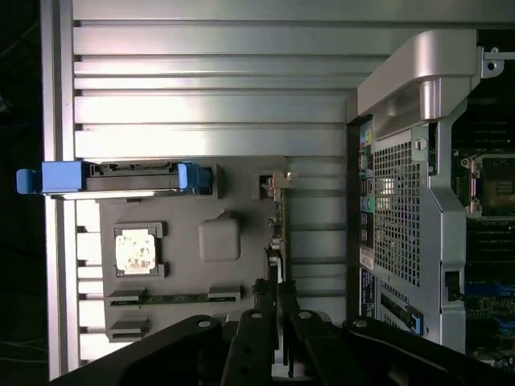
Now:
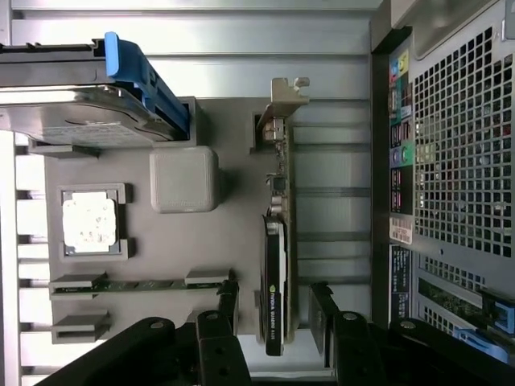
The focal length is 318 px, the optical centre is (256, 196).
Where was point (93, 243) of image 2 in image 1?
[138, 267]
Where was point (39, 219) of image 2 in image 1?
[94, 248]
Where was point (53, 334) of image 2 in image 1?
[109, 335]
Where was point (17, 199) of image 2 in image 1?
[77, 233]
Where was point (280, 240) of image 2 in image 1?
[278, 270]
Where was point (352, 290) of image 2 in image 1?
[333, 301]
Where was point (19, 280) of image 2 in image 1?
[78, 294]
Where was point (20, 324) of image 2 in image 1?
[79, 328]
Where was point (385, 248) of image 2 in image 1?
[357, 270]
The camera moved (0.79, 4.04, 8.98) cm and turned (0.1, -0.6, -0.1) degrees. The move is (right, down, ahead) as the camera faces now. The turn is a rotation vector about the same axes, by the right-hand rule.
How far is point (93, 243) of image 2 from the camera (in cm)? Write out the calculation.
Match in image 1: (138, 267)
Lens distortion: small
With the camera's turn undone = (138, 267) rotated by (-0.1, 0.6, 0.1) degrees = (142, 267)
Shift in x = 142 - 93 = 49 px
Pixels from centre = 142 - 256 = -114 px
Depth = (focal length * move right - pixels from centre * move ahead) / shift = (318 * 0.79 - (-114) * 8.98) / 49 = (251.22 - (-1023.72)) / 49 = 1274.94 / 49 = 26.0 cm
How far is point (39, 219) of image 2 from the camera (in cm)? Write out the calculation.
Match in image 1: (94, 248)
Lens distortion: small
With the camera's turn undone = (94, 248) rotated by (-0.1, 0.6, 0.1) degrees = (98, 248)
Shift in x = 98 - 39 = 59 px
Pixels from centre = 98 - 256 = -158 px
Depth = (focal length * move right - pixels from centre * move ahead) / shift = (318 * 0.79 - (-158) * 8.98) / 59 = (251.22 - (-1418.84)) / 59 = 1670.06 / 59 = 28.3 cm
